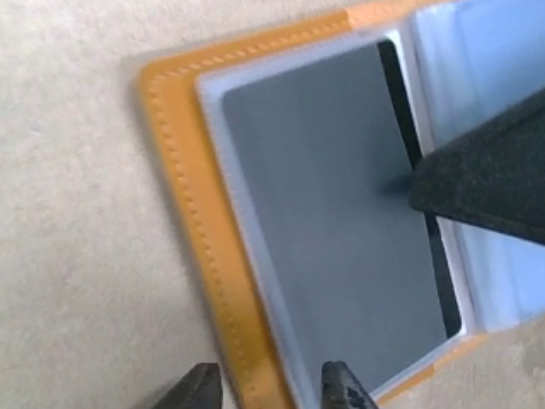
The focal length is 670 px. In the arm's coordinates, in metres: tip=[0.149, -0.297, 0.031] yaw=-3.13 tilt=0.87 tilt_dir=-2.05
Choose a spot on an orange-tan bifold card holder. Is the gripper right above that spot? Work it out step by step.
Orange-tan bifold card holder: pixel (292, 132)
Going straight down, the gripper lands at: (242, 363)
Offset right in the picture ≈ 0.012 m
Offset up in the picture ≈ 0.055 m
Picture right, in the arm's axes = (cos(yaw), sin(yaw)) = (cos(-3.13), sin(-3.13)) = (-1.000, -0.012)
Picture up, in the arm's axes = (-sin(yaw), cos(yaw)) = (0.012, -1.000)
Move = offset right × picture right + offset up × picture up = 0.012 × (-1.000, -0.012) + 0.055 × (0.012, -1.000) = (-0.011, -0.055) m
New position = tip + move = (0.149, -0.297) + (-0.011, -0.055) = (0.138, -0.352) m
Distance to move = √((-0.011)² + (-0.055)²) = 0.056 m
Lined up (within 0.02 m)? 0.056 ≥ 0.02, so no
